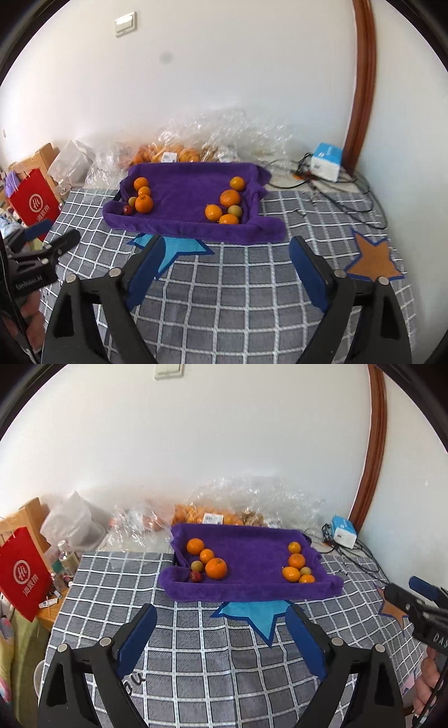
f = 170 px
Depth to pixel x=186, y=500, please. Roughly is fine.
48cm
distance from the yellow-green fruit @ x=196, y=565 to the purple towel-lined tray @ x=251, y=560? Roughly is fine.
13cm
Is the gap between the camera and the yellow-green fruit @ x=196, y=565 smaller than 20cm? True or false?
false
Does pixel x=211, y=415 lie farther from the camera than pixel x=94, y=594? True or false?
true
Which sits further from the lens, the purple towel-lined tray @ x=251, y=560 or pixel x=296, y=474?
pixel x=296, y=474
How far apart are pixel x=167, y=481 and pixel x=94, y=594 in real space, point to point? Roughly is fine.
41cm
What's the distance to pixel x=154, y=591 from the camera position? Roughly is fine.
30cm
